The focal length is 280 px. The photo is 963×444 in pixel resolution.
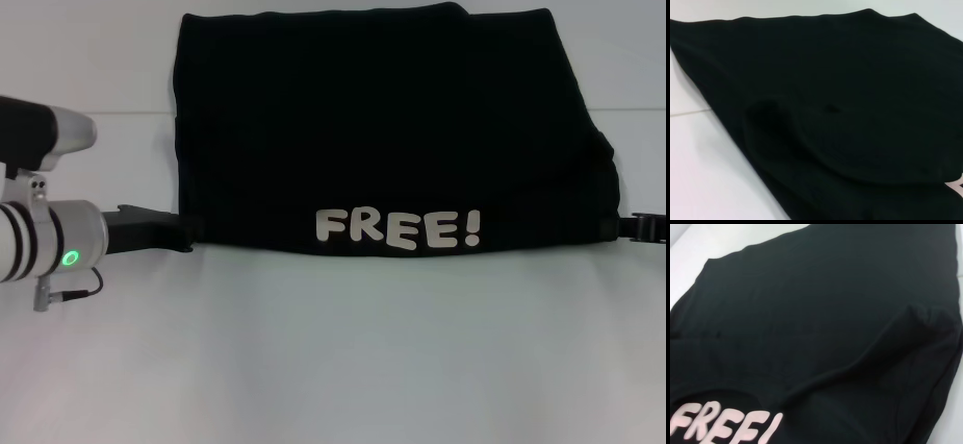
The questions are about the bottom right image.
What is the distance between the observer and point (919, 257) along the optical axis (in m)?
0.350

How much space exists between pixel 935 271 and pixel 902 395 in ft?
0.508

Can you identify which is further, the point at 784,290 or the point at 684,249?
the point at 684,249

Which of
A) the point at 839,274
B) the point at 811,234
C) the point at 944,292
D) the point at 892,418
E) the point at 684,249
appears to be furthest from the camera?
the point at 684,249

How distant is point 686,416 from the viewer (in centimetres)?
35.0

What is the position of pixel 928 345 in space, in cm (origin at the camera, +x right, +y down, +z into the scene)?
(10.7, 1.0, 27.2)

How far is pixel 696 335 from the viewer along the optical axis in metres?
0.469

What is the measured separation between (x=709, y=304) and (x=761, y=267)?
0.119m

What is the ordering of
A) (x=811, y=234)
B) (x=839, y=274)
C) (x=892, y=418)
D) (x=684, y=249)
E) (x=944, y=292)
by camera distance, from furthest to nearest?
(x=684, y=249) > (x=811, y=234) > (x=839, y=274) > (x=944, y=292) > (x=892, y=418)

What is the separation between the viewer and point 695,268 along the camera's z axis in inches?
26.90

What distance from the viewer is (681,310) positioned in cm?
55.8

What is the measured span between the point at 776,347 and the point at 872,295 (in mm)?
139

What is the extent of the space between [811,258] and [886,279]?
164 mm

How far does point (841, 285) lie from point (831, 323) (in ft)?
0.230

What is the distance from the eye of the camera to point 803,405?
11.24 inches

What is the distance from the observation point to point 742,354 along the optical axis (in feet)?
1.245

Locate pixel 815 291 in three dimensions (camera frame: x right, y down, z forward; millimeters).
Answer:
(-5, -63, 401)

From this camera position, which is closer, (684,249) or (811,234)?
(811,234)

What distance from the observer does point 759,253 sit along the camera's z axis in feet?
1.869

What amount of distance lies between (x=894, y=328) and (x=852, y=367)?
5.9 centimetres

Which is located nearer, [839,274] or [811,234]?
[839,274]

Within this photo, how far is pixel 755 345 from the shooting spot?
381 millimetres

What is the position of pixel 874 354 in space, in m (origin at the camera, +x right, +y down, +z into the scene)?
(0.056, 0.019, 0.282)
